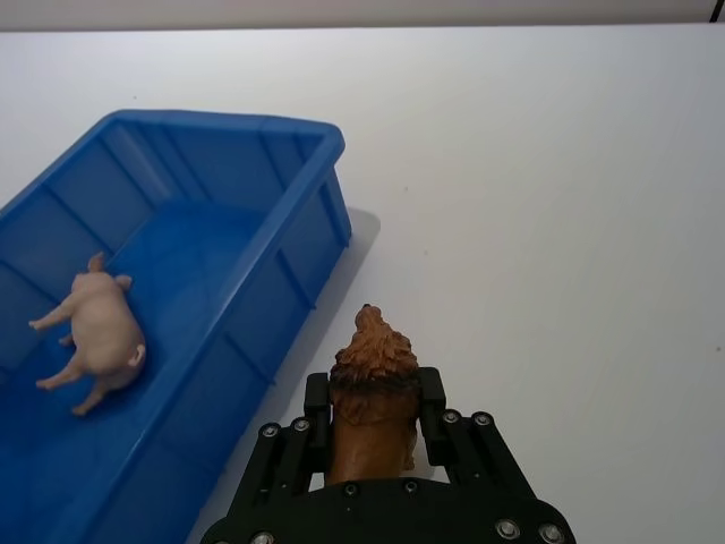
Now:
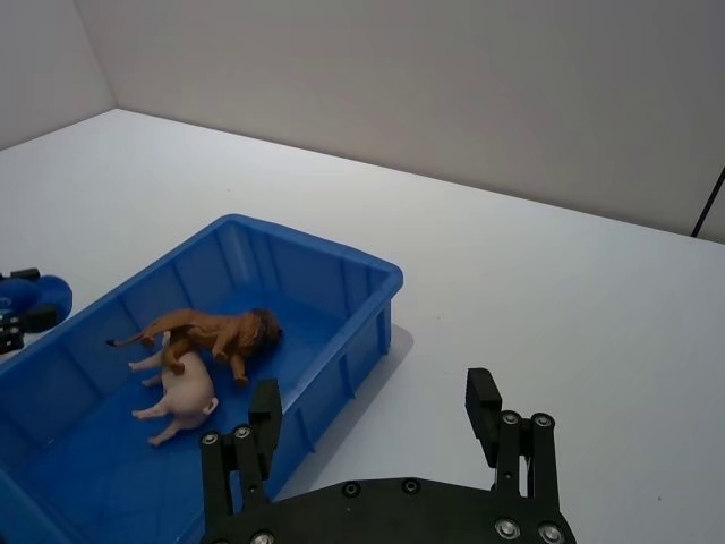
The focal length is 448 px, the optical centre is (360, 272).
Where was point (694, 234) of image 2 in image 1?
[714, 18]
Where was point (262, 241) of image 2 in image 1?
[161, 137]
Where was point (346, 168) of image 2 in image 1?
[271, 39]
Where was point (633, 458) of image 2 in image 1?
[676, 308]
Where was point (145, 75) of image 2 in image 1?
out of view
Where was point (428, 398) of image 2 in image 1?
[408, 288]
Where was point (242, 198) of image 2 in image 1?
[153, 102]
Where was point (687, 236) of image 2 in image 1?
[702, 23]
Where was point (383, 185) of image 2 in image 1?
[318, 48]
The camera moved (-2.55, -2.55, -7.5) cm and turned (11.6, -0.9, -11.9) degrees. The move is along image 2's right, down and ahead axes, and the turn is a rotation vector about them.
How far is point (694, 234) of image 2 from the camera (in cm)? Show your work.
Match in image 1: (714, 18)
Lens distortion: small
With the camera's turn undone = (714, 18) rotated by (-11.6, 0.9, 11.9) degrees = (733, 196)
Shift in x = 733 - 694 = 39 px
Pixels from centre = 733 - 360 = 373 px
Depth = (focal length × move right - pixels from centre × move ahead) / shift = (448 × (-2.55) - 373 × (-7.5)) / 39 = (-1142.4 - (-2797.5)) / 39 = 1655.1 / 39 = 42.4 cm
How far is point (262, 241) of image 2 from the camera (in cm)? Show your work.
Match in image 1: (161, 137)
Lens distortion: small
With the camera's turn undone = (161, 137) rotated by (-11.6, 0.9, 11.9) degrees = (200, 197)
Shift in x = 200 - 262 = -62 px
Pixels from centre = 200 - 360 = -160 px
Depth = (focal length × move right - pixels from centre × move ahead) / shift = (448 × (-2.55) - (-160) × (-7.5)) / (-62) = (-1142.4 - 1200) / (-62) = -2342.4 / (-62) = 37.8 cm
